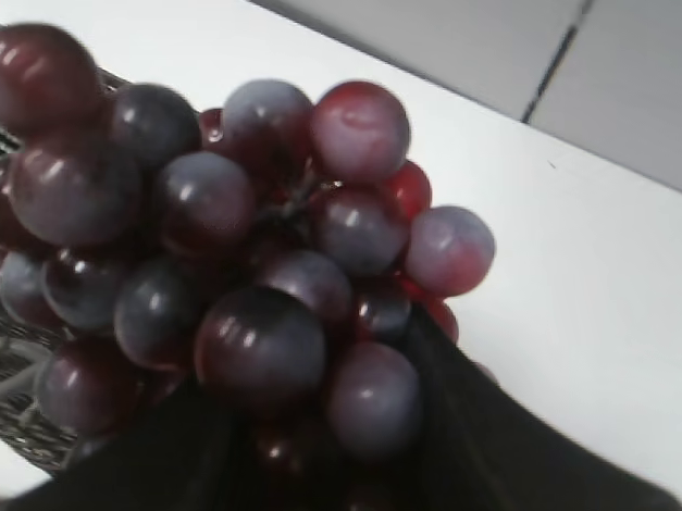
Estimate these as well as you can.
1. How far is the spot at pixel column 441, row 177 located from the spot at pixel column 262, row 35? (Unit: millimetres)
184 mm.
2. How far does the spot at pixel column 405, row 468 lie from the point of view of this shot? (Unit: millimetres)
95 mm.
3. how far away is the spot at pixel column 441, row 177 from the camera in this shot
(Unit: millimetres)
377 mm.
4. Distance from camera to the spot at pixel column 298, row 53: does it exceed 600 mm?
No.
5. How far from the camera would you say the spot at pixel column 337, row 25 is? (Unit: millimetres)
417 mm.
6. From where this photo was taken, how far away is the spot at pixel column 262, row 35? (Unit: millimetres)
420 mm.
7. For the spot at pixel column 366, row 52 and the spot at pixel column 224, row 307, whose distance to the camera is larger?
The spot at pixel column 366, row 52.
